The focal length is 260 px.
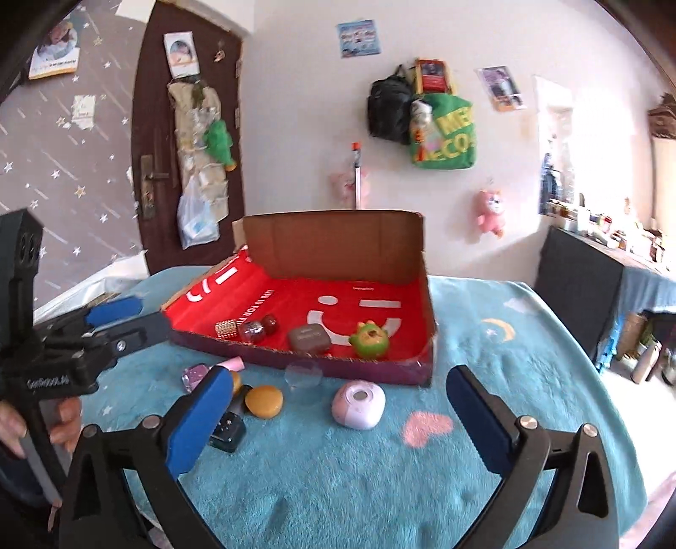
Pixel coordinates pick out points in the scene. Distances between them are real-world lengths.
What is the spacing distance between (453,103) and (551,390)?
1.202 m

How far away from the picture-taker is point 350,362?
238 millimetres

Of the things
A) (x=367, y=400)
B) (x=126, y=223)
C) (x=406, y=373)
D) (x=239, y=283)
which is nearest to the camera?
(x=367, y=400)

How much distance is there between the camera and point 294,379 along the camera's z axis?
0.756 ft

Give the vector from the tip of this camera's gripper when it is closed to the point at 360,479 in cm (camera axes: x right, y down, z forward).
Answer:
(1.6, 10.7, 3.3)

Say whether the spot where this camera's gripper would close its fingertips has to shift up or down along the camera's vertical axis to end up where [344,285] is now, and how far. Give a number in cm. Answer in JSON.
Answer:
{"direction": "up", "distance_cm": 5.1}

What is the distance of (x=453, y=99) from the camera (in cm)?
84.9

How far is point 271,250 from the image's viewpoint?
1.655 ft

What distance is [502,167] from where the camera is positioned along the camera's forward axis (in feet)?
3.438

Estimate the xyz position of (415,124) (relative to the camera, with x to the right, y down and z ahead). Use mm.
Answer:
(337, -742, 926)

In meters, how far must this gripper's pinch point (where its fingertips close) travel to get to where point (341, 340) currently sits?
0.202

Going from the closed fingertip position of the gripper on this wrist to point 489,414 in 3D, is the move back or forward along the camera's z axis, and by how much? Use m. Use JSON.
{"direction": "back", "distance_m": 0.061}

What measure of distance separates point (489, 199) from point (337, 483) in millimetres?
1334

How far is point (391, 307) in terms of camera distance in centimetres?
40.3

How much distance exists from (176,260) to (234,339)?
861mm

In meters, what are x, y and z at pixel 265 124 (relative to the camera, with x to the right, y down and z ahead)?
(-0.421, -0.964, 1.208)

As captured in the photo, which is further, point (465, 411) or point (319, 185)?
point (319, 185)

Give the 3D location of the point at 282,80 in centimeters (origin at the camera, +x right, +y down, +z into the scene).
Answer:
(-31.8, -120.3, 106.7)

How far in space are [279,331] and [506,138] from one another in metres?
1.441

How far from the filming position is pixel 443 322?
358 millimetres

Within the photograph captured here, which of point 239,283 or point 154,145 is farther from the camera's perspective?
point 154,145

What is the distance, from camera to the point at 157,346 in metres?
0.318

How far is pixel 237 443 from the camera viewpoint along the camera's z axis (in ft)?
0.606

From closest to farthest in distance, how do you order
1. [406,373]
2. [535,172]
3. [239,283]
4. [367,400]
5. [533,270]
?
[367,400] < [406,373] < [239,283] < [535,172] < [533,270]

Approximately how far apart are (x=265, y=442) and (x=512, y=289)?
1.664 ft

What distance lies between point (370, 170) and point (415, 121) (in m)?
0.372

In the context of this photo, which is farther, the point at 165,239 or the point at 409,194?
the point at 409,194
